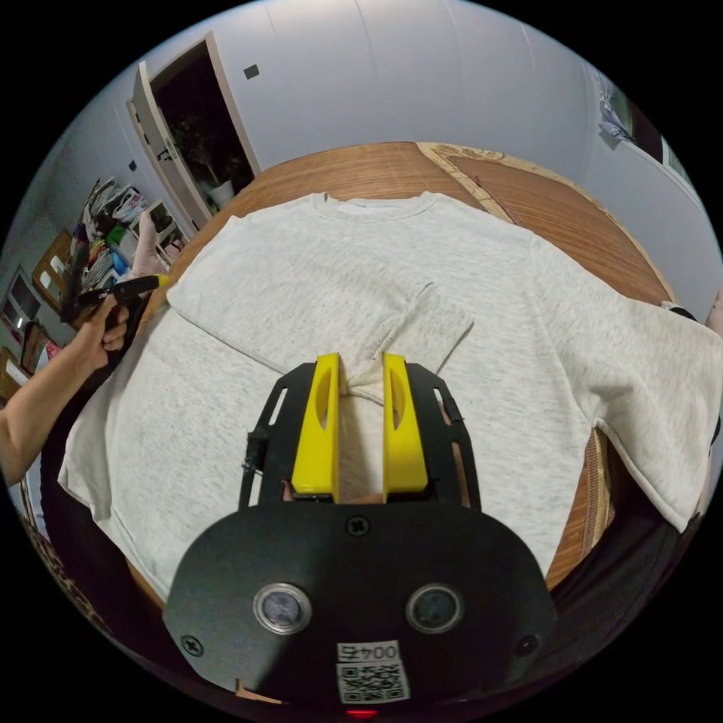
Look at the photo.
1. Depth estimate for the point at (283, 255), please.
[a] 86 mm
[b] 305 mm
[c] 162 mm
[b]
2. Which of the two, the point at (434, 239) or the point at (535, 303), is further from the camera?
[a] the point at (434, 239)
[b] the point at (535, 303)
[a]
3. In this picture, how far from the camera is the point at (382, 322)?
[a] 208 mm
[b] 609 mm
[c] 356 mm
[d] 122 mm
[a]
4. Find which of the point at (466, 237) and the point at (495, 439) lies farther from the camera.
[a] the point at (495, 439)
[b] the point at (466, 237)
[b]
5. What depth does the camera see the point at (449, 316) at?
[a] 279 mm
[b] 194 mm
[b]
